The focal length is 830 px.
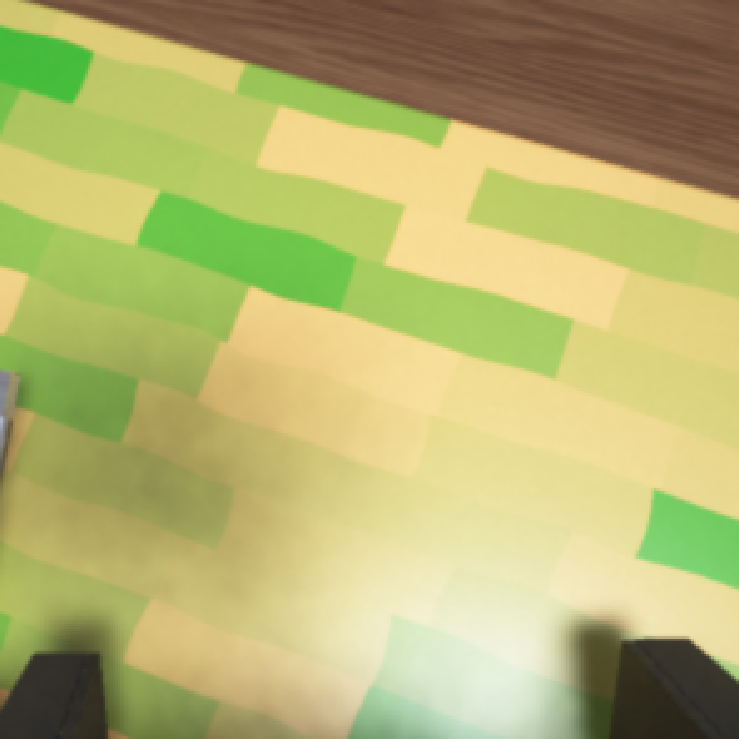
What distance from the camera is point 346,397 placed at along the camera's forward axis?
178mm

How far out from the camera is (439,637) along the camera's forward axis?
6.46 inches

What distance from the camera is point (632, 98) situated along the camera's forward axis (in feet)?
3.730

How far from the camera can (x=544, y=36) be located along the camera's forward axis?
1.160 meters

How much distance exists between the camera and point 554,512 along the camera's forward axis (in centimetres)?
17.3

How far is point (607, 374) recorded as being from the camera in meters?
0.182

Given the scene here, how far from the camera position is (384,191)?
193 mm

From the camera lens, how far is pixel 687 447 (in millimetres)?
178

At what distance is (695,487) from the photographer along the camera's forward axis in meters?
0.176
